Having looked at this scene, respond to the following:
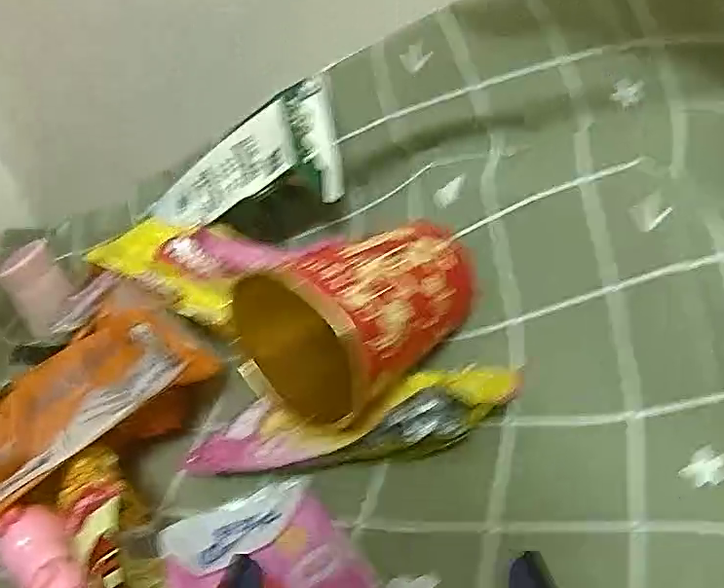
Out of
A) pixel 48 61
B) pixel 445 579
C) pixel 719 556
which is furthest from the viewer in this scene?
pixel 48 61

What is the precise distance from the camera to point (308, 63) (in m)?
0.342

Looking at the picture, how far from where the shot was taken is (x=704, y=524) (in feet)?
0.481

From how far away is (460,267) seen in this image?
24.2cm

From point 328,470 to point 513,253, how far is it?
110mm

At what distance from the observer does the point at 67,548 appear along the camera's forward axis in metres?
0.198

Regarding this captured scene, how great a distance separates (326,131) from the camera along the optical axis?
319mm

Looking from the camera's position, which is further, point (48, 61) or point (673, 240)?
point (48, 61)

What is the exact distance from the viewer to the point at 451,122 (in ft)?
0.931

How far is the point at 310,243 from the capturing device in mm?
344

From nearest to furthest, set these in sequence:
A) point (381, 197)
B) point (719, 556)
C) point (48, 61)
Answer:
1. point (719, 556)
2. point (381, 197)
3. point (48, 61)

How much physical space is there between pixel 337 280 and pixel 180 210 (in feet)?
0.575

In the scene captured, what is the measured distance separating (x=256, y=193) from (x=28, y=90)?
0.269 metres

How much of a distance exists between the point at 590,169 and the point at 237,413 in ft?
0.591

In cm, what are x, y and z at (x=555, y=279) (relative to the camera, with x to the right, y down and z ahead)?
(7.2, -0.7, 21.7)

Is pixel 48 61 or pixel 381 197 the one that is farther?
pixel 48 61

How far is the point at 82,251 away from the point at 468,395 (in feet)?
1.259

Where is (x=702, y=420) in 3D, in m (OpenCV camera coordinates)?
(0.106, 0.035, 0.163)

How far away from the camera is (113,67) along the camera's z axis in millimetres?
386

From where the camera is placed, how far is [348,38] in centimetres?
32.6

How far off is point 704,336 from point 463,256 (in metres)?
0.105

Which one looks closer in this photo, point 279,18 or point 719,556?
point 719,556

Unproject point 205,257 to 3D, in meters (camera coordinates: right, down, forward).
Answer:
(-0.078, -0.020, 0.298)
